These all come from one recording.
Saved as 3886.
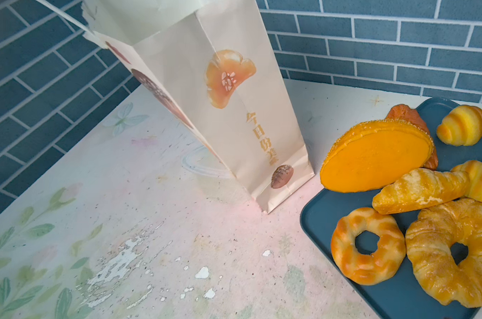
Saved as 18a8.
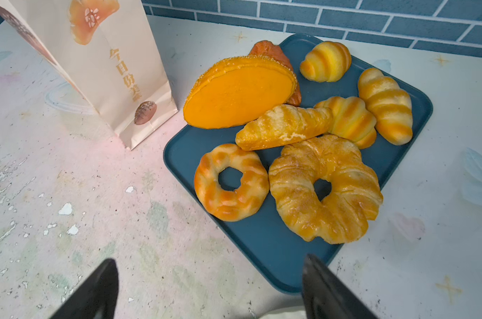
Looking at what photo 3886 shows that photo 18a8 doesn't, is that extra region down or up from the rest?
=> Up.
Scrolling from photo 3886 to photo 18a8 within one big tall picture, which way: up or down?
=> Down.
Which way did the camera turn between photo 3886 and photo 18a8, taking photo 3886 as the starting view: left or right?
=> Right.
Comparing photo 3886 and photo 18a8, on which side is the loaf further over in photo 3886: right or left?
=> Right.
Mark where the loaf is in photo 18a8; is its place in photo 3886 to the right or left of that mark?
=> Right.
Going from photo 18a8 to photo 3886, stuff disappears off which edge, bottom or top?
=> Bottom.
